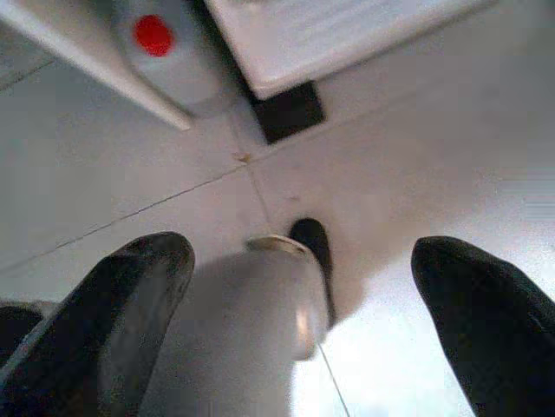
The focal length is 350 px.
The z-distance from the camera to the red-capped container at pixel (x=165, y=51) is 41 centimeters.
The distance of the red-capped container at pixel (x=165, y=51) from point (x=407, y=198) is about 41 centimeters.
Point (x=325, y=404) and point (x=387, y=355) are 14 centimeters apart.
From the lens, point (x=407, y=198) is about 57 centimeters away.
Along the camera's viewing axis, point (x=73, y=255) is 68 centimeters out.
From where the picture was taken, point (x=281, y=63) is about 52 centimeters away.
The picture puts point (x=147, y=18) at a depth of 39 centimeters.
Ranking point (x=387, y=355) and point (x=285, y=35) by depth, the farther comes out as point (x=387, y=355).
